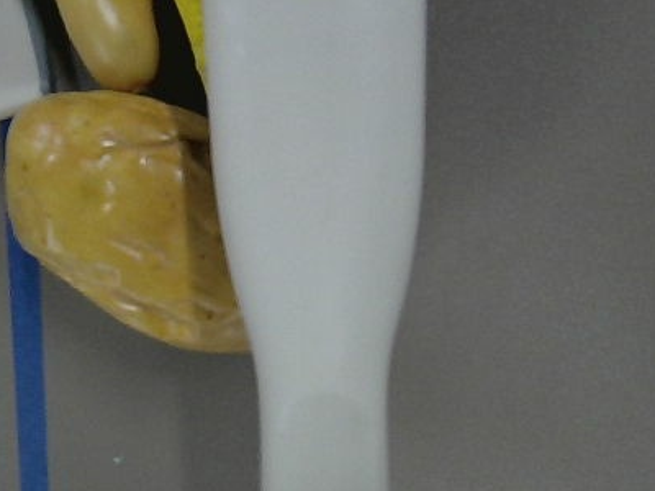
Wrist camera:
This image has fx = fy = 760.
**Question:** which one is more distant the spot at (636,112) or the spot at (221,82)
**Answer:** The spot at (636,112) lies farther out.

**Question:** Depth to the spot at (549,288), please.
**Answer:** It's roughly 229 mm from the lens.

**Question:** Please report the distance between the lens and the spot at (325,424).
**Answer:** Estimated at 124 mm.

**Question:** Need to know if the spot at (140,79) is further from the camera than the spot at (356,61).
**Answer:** yes

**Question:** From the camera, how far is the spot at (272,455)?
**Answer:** Estimated at 126 mm.

